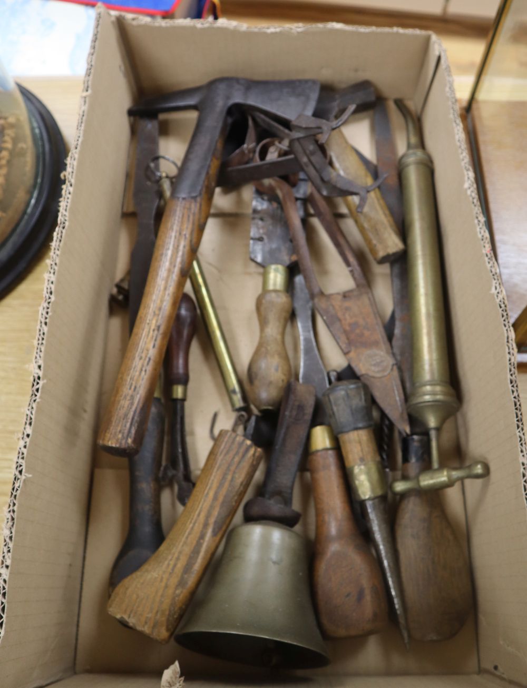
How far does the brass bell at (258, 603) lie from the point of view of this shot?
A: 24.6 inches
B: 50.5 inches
A
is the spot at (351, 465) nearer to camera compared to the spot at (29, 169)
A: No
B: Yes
B
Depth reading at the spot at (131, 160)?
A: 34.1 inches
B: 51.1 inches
A
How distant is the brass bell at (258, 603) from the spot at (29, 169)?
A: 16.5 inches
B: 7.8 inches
A
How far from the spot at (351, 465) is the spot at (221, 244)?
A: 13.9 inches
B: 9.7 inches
B
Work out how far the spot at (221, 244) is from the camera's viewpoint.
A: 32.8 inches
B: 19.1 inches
A
